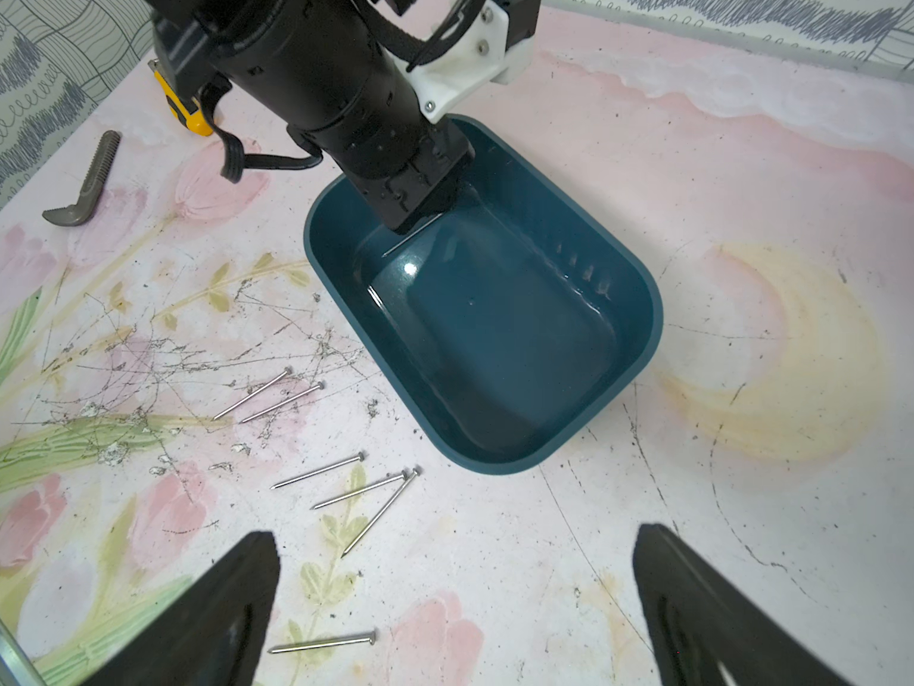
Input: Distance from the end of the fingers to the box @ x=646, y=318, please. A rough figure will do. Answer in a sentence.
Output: Measured from the fingertips, the box @ x=646, y=318 is 0.20 meters away.
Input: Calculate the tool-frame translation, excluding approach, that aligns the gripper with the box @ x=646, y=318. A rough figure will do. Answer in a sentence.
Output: The alignment correction needed for the box @ x=646, y=318 in the gripper's frame is 0.12 meters to the right and 0.02 meters down.
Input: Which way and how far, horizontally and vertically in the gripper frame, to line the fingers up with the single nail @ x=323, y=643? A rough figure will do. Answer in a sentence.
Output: The alignment correction needed for the single nail @ x=323, y=643 in the gripper frame is 0.09 meters to the left and 0.21 meters down.
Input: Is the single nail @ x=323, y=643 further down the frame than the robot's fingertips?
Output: Yes.
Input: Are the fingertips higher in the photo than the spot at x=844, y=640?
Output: Yes.
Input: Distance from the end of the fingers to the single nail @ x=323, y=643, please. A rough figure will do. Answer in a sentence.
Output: Measured from the fingertips, the single nail @ x=323, y=643 is 0.24 meters away.
